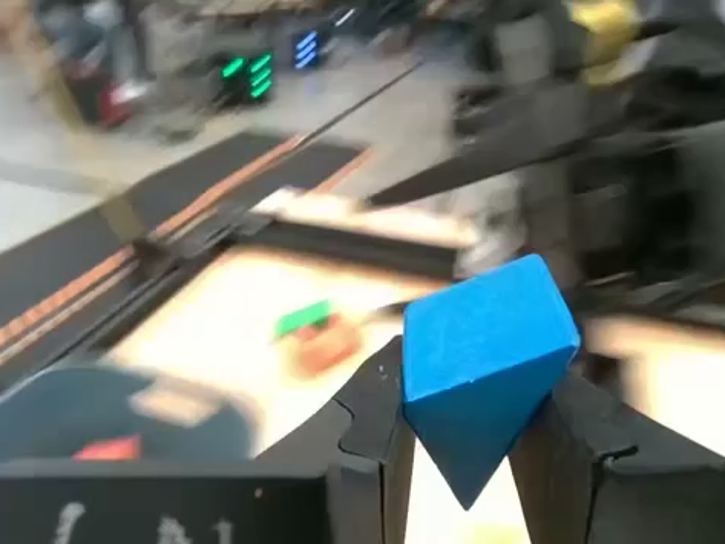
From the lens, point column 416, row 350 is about 8.4 cm away.
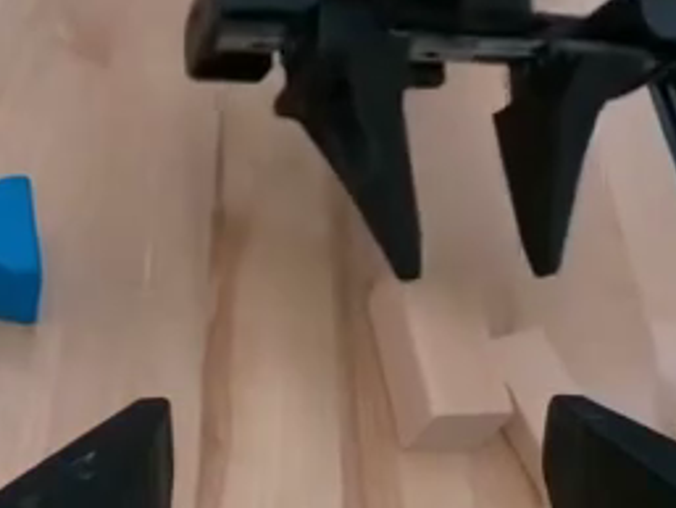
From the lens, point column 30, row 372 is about 25.6 cm away.
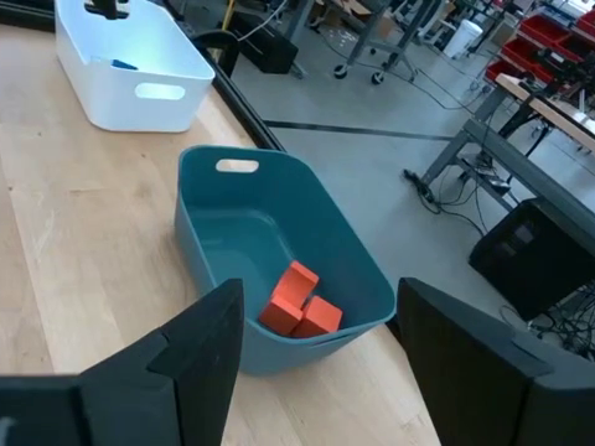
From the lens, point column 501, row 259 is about 222.1 cm away.
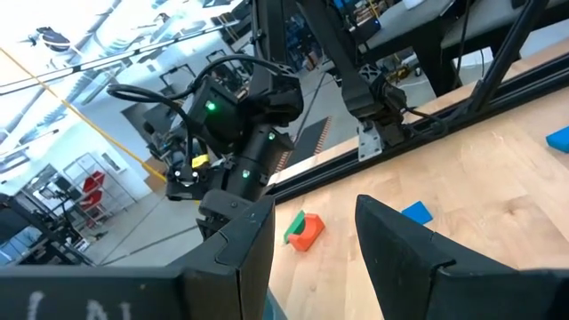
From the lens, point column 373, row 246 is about 8.8 cm away.
